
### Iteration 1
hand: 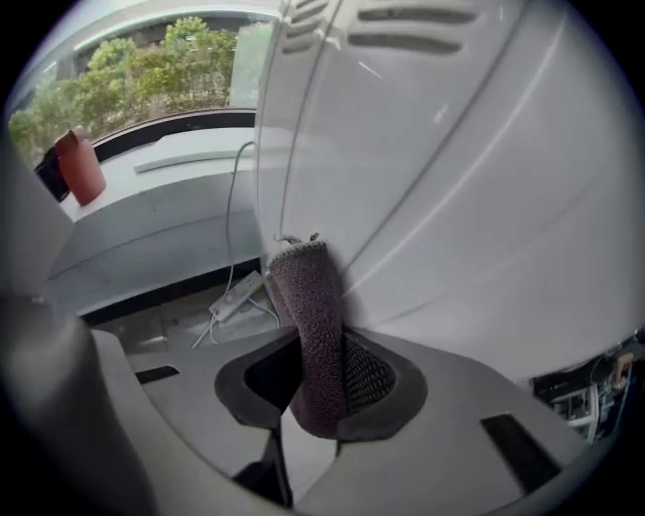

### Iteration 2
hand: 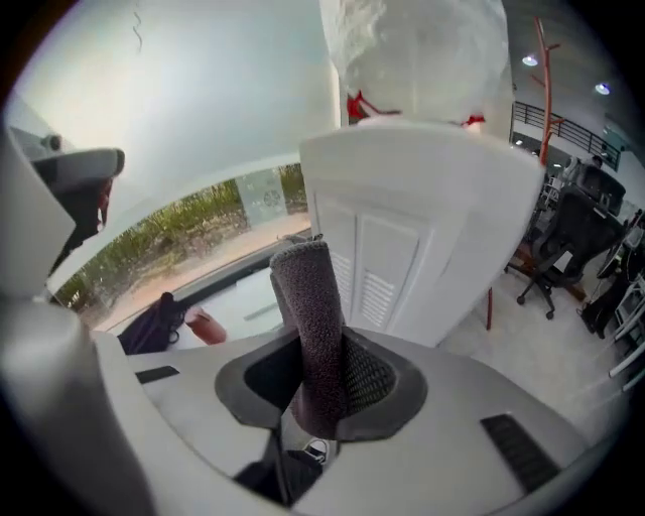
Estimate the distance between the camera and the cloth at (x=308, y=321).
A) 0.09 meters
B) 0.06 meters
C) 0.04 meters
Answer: A) 0.09 meters
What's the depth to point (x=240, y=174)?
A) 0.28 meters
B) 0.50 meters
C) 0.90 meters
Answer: B) 0.50 meters
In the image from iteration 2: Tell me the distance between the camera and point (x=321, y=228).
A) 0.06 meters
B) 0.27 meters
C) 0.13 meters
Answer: B) 0.27 meters
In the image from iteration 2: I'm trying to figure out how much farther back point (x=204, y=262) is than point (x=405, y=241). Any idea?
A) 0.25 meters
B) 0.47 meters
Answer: B) 0.47 meters
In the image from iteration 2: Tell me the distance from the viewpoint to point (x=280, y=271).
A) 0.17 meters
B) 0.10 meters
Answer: B) 0.10 meters
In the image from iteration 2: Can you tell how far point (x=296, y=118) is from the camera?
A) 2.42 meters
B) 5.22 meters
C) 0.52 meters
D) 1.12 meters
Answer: C) 0.52 meters
